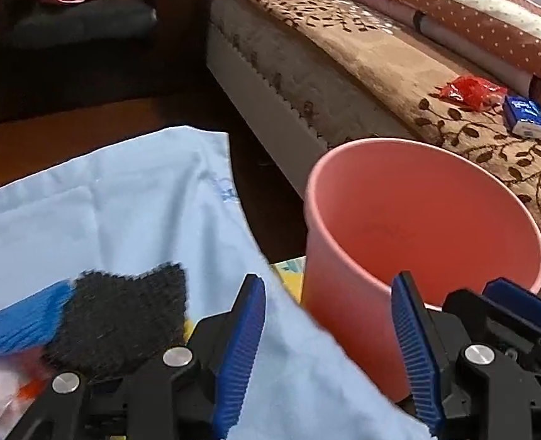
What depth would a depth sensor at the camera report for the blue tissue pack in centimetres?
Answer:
roughly 45 cm
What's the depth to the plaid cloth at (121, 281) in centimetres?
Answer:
not in this picture
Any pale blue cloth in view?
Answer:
yes
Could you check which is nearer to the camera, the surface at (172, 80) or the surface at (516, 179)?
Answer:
the surface at (516, 179)
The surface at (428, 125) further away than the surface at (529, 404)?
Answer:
yes
